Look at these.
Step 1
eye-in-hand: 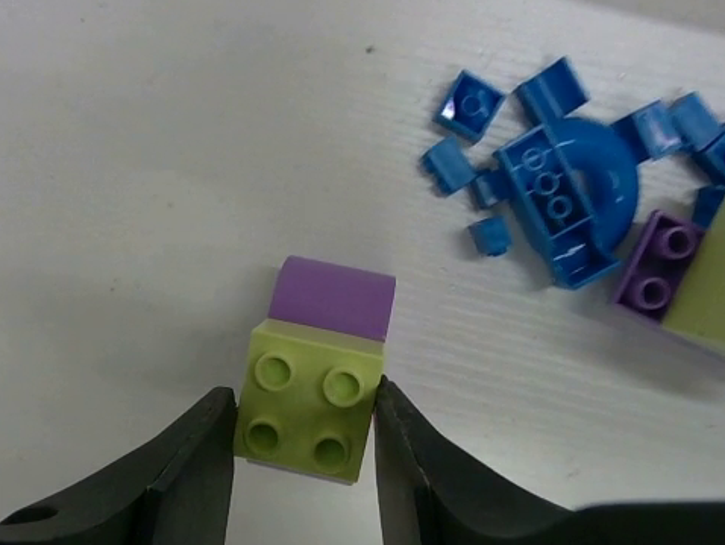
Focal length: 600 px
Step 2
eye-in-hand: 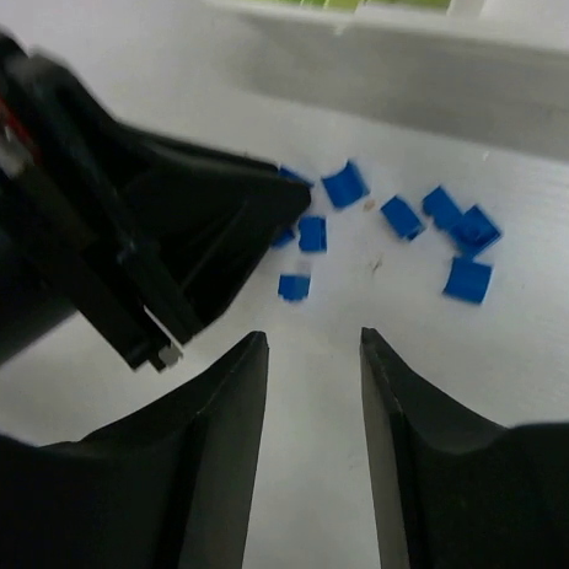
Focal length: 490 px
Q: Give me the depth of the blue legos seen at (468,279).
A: 19 centimetres
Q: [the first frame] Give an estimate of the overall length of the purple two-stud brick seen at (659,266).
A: 3 centimetres
